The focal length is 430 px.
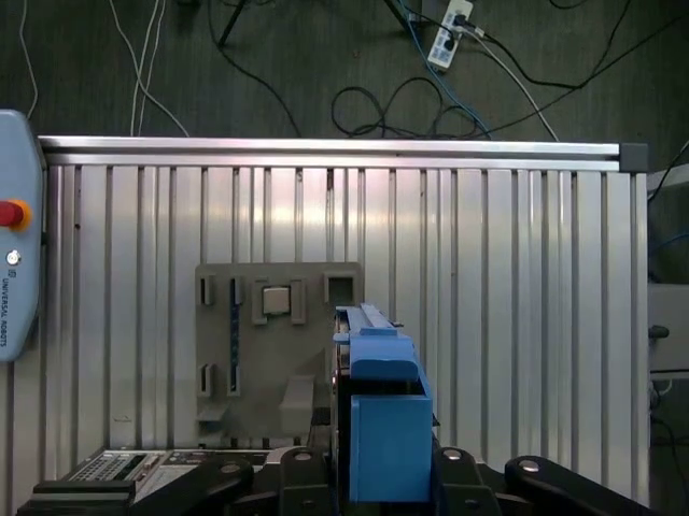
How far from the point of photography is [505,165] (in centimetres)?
55.3

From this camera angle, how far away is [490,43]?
141.7cm

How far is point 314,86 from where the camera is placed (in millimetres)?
1392

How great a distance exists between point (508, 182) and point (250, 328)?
1.249ft

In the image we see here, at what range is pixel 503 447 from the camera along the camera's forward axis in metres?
0.546

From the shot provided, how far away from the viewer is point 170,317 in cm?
53.9

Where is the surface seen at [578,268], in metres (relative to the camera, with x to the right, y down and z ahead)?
(0.309, 0.007, 0.555)

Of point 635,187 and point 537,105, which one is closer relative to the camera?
point 635,187

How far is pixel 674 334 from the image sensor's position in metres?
1.010

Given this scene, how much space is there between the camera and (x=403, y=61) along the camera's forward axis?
1401 mm

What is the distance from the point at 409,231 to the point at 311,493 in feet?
1.551

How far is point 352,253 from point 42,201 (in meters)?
0.382

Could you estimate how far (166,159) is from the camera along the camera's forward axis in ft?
1.773

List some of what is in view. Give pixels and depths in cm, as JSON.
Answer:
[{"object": "slatted table", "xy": [517, 269], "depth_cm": 55.3}]

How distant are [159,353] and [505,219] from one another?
47.3 centimetres

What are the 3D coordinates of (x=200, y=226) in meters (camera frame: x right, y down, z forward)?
(-0.179, -0.047, 0.542)

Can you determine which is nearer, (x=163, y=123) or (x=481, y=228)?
(x=481, y=228)

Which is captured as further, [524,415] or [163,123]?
[163,123]
